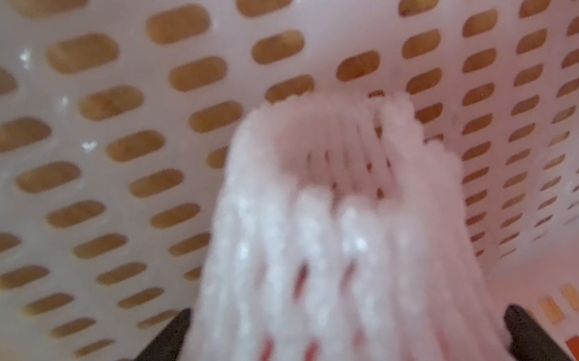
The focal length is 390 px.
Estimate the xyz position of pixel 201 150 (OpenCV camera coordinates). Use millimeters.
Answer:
(-19, -7, 93)

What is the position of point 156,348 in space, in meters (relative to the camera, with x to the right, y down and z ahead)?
(-0.026, 0.031, 0.092)

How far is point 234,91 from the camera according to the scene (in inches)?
3.37

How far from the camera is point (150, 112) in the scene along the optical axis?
0.278 ft

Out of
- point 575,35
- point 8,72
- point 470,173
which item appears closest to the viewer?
point 8,72

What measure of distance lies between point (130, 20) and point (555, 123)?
0.129m

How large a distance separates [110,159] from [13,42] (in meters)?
0.027

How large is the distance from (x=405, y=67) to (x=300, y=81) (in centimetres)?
2.7

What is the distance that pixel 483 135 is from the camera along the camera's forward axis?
0.372 feet

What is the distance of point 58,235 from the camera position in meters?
0.099

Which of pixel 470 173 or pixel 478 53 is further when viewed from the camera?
pixel 470 173

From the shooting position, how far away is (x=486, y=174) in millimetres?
125

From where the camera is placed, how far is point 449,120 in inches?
4.18

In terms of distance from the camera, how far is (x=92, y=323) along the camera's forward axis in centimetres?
11.9

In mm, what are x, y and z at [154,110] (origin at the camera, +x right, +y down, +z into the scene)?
(-27, -14, 85)

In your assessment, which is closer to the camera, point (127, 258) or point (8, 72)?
point (8, 72)

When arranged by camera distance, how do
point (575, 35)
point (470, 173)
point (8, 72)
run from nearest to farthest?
point (8, 72) < point (575, 35) < point (470, 173)

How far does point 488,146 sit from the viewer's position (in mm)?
117

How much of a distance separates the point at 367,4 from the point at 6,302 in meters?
0.105

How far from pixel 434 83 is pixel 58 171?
88 millimetres

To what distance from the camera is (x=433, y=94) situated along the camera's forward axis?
99mm
